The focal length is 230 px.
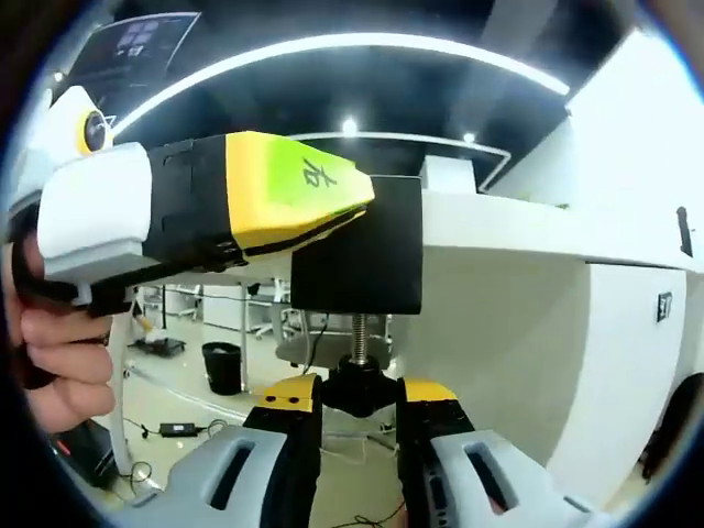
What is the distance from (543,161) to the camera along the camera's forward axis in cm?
205.6

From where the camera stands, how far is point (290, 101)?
2.353 metres

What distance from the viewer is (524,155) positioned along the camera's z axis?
2.468 meters

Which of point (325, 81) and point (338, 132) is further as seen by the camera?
point (338, 132)

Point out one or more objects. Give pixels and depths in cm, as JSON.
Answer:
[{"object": "screw knob", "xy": [358, 387], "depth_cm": 9.4}, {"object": "black clamp fixture", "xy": [358, 257], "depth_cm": 8.2}]

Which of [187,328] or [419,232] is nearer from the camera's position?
[419,232]

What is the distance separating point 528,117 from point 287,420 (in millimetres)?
3598

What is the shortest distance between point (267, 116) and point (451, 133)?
2.647m

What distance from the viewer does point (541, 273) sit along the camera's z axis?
13.1 cm

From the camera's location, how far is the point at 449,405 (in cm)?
7.1

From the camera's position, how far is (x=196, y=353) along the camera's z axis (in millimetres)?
1532

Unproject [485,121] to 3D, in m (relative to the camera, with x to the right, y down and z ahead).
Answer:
(1.681, -1.967, 2.412)

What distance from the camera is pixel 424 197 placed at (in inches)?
3.38

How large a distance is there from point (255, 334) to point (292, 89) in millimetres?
3076

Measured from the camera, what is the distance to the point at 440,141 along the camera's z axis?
2.787 metres

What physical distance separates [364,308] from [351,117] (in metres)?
3.339

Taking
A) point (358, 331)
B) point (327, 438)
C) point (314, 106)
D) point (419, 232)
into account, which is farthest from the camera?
point (314, 106)

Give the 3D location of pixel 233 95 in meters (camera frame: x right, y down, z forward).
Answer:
(-1.656, -2.180, 2.034)
